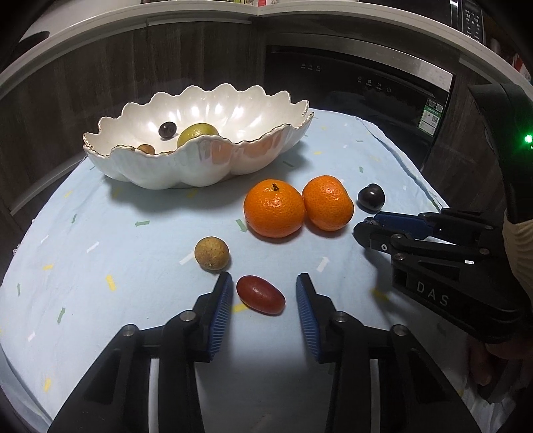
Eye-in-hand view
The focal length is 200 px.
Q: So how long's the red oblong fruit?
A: about 32 millimetres
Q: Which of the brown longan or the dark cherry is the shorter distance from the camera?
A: the brown longan
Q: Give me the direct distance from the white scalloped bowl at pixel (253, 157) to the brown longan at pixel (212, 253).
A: about 85 millimetres
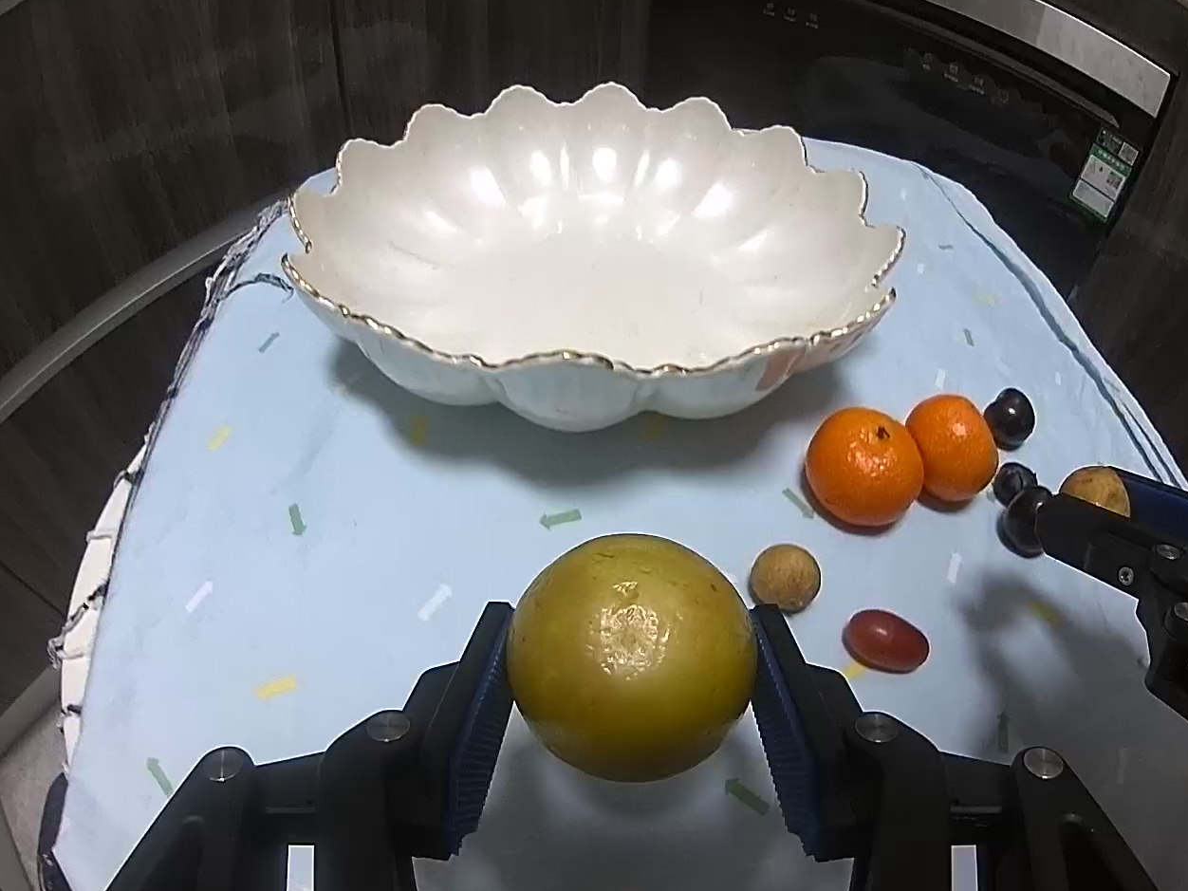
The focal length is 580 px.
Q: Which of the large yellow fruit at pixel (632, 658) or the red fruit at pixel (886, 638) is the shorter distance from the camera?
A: the large yellow fruit
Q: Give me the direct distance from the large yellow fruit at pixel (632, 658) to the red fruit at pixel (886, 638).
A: about 119 millimetres
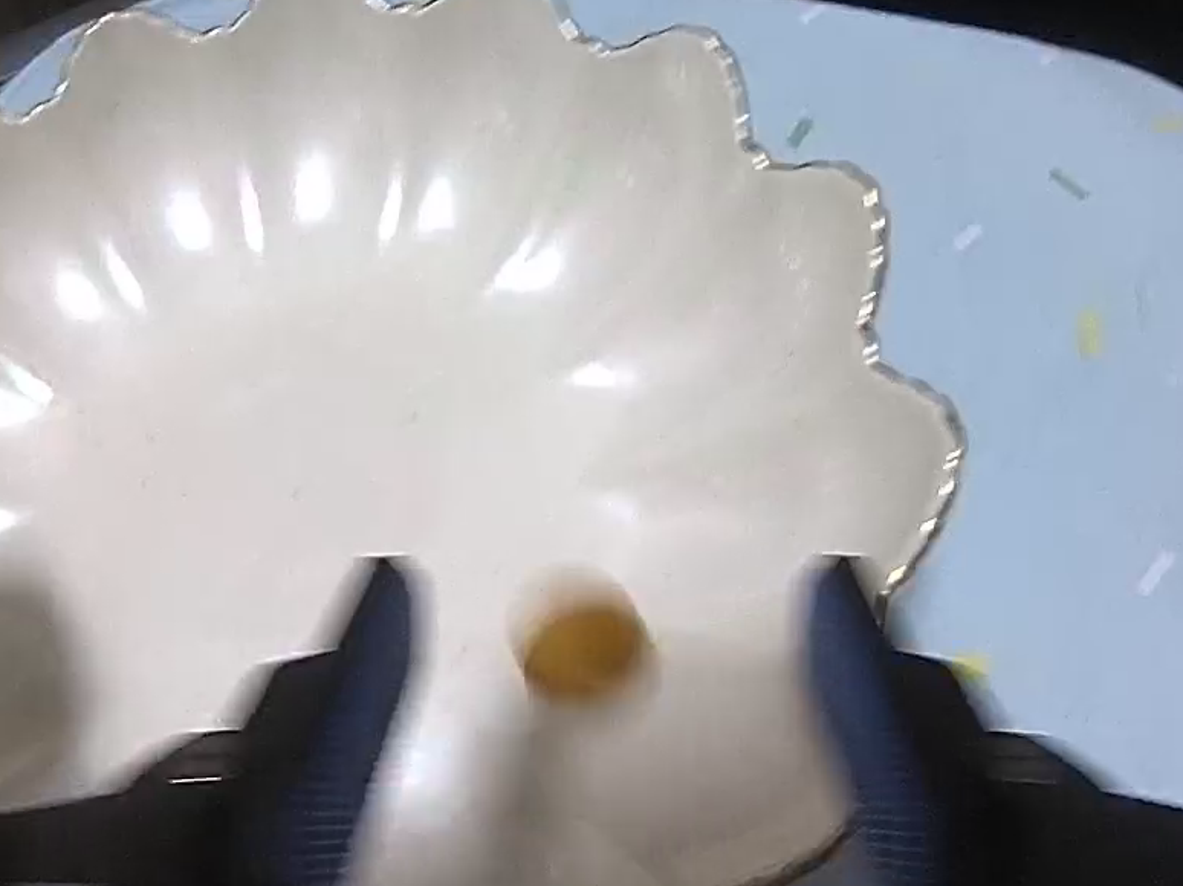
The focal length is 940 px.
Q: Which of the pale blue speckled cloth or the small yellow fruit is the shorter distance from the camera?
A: the small yellow fruit
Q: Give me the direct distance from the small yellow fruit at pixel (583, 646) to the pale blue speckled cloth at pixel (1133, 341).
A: about 182 millimetres
